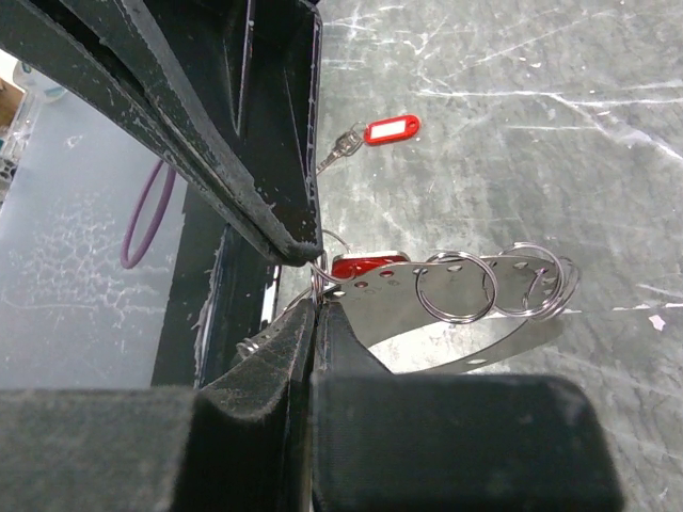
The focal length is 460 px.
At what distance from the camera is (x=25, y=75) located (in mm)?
694

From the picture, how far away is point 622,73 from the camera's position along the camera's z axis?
12.38 inches

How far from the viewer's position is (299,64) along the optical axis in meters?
0.141

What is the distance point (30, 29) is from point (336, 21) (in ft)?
1.367

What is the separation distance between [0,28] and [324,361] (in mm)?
113

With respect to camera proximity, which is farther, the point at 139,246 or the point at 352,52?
the point at 139,246

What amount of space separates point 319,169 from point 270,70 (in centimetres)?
27.0

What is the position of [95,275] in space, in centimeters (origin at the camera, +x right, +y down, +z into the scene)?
(-26.5, 2.1, 49.5)

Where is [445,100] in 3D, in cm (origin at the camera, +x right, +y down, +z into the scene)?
(8.4, -12.6, 37.4)

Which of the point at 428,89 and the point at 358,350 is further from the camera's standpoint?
the point at 428,89

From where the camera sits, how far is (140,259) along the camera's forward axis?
0.469 meters

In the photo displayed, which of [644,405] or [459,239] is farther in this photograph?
[459,239]

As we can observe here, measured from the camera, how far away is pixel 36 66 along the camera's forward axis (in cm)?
11.7

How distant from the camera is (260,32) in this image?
0.139 metres

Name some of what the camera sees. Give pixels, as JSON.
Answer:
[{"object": "keyring", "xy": [386, 306]}]

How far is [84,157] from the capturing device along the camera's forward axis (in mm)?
603

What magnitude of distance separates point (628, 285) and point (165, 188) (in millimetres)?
431

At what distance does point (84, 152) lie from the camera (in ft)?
1.996
